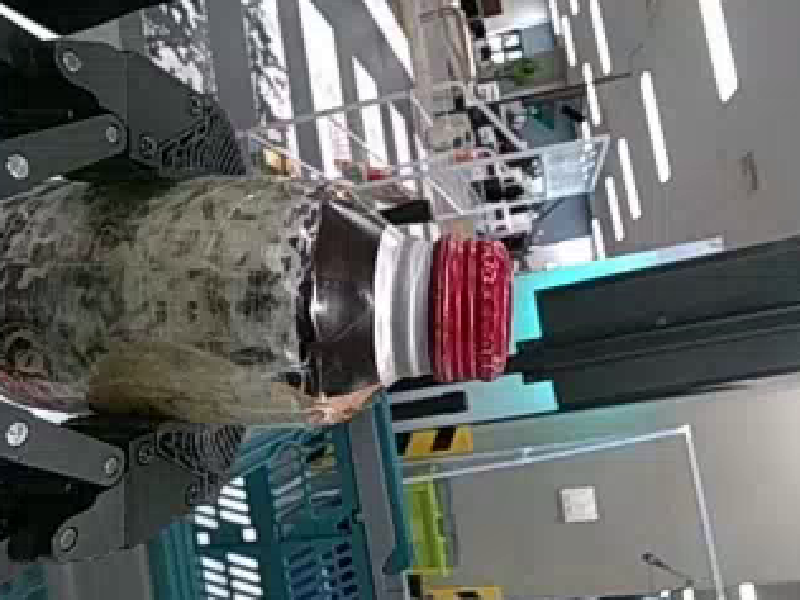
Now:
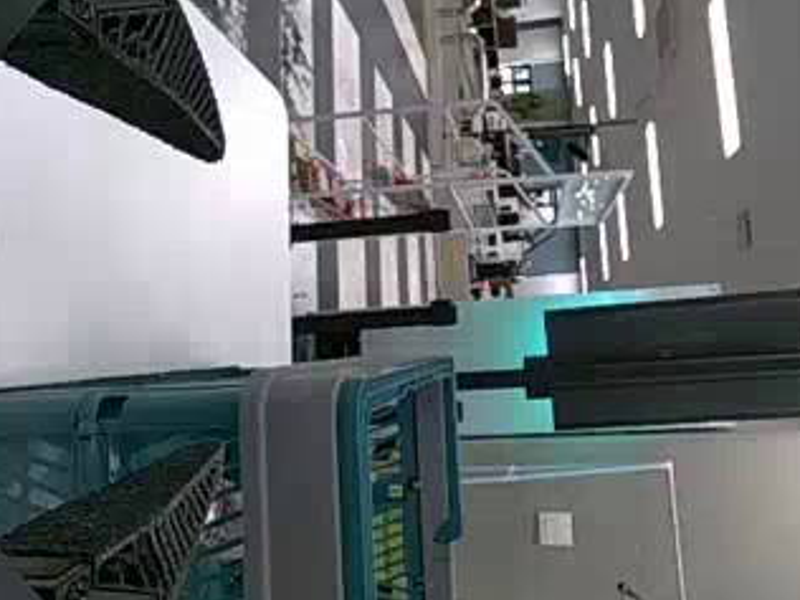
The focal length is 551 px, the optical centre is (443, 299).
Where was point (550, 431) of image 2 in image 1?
[556, 410]
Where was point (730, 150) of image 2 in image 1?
[726, 95]
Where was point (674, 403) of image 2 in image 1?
[676, 371]
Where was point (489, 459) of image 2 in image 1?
[501, 443]
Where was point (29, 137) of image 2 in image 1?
out of view
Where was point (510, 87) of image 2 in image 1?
[500, 55]
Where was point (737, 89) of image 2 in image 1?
[728, 29]
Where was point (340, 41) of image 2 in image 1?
[312, 36]
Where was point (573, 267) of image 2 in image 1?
[586, 230]
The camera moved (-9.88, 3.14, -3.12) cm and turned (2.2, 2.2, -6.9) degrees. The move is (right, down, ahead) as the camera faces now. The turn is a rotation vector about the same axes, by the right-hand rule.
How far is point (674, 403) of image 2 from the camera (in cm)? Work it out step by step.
Same point in image 1: (676, 371)
Lens distortion: small
With the camera's turn undone = (676, 371) rotated by (-2.2, -2.2, 6.9) degrees = (642, 417)
Shift in x = 642 - 674 = -32 px
Pixels from centre = 642 - 443 = 199 px
Depth = (focal length * move right - pixels from centre * move ahead) / shift = (551 * (-9.88) - 199 * (-3.12)) / (-32) = (-5443.88 - (-620.88)) / (-32) = -4823 / (-32) = 150.7 cm
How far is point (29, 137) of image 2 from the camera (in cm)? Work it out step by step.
Same point in image 1: out of view, so can't triangulate
Depth by eye ~ 37.0 cm
